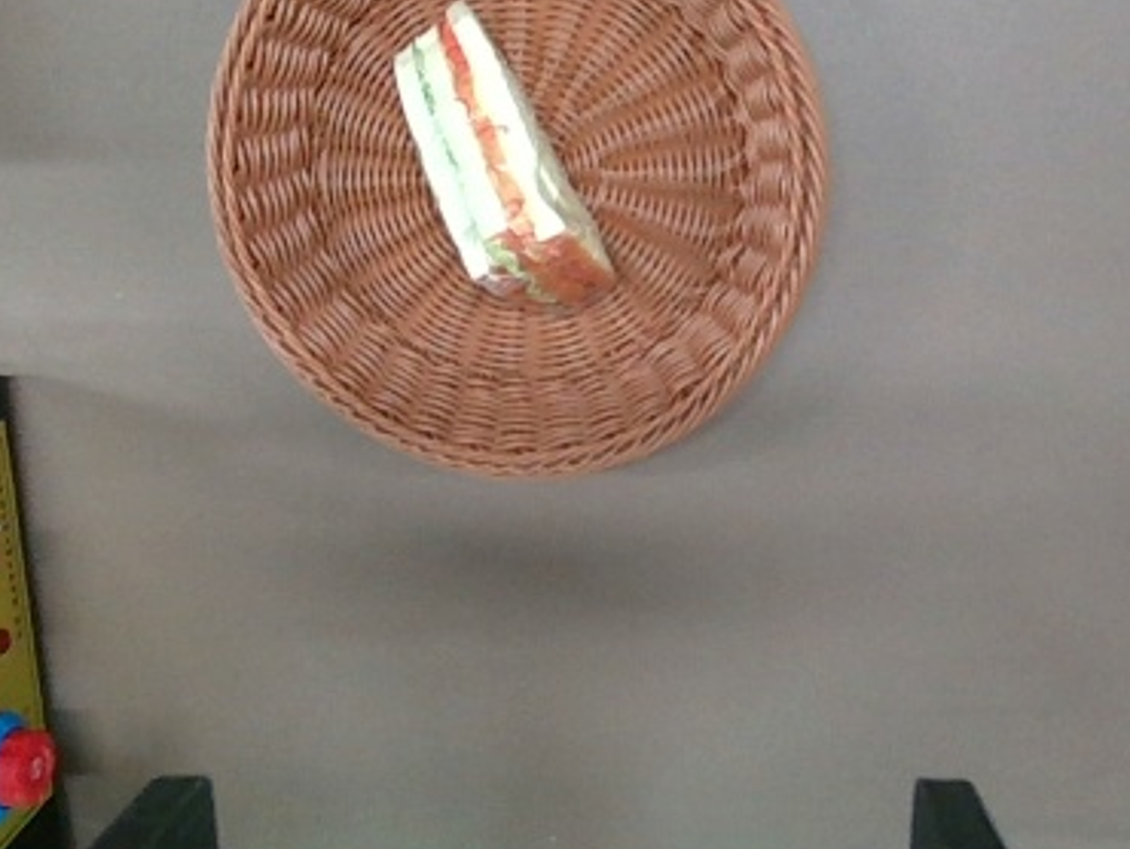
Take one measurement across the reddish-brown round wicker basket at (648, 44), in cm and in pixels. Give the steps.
True span ≈ 28.9 cm
Edge pixels: (209, 160), (823, 160)
Span in pixels = 823 - 209 = 614 px
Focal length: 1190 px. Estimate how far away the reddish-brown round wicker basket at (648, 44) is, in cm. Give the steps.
Depth = focal length × true span / span in pixels = 1190 × 28.9 / 614 = 56.0 cm
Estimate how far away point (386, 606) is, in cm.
68.1
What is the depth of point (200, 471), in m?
0.661
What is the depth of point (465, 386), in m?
0.622
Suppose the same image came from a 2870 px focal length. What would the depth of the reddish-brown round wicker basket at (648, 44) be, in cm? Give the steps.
Depth = focal length × true span / span in pixels = 2870 × 28.9 / 614 = 135.1 cm
